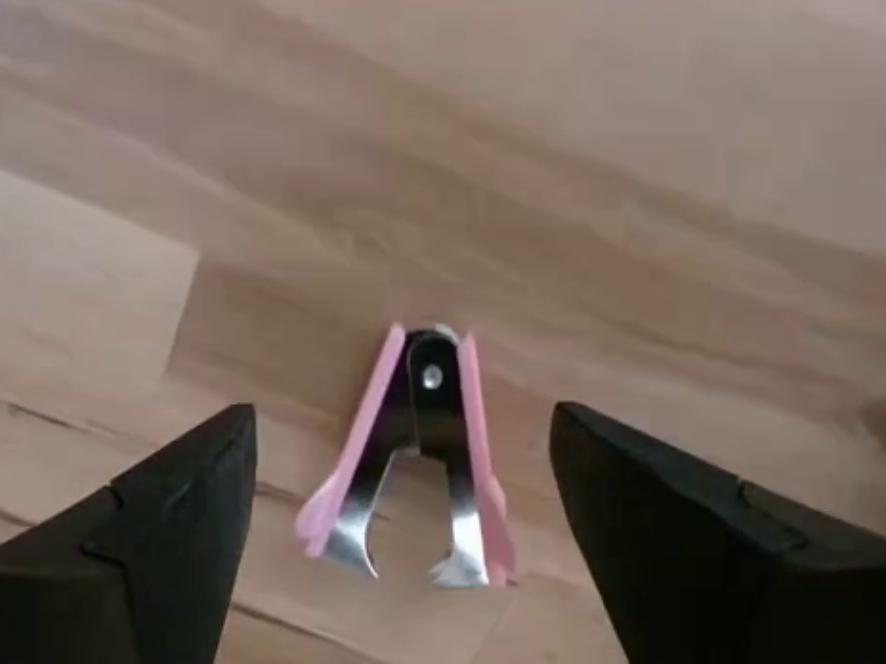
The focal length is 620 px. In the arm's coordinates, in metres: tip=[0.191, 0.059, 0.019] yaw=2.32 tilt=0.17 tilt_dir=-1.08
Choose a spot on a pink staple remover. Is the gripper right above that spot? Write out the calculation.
Pink staple remover: pixel (434, 420)
Where the gripper would land: (424, 363)
Offset right in the image ≈ 0.003 m
Offset up in the image ≈ -0.013 m
Image right, in the arm's axes = (cos(yaw), sin(yaw)) = (cos(2.32), sin(2.32)) = (-0.681, 0.732)
Image up, in the arm's axes = (-sin(yaw), cos(yaw)) = (-0.732, -0.681)
Move = offset right × image right + offset up × image up = 0.003 × (-0.681, 0.732) + (-0.013) × (-0.732, -0.681) = (0.007, 0.011) m
Goal = tip + move = (0.191, 0.059) + (0.007, 0.011) = (0.198, 0.070) m
Distance to move = √(0.007² + 0.011²) = 0.013 m
Lined up (within 0.02 m)? 0.013 < 0.02, so yes
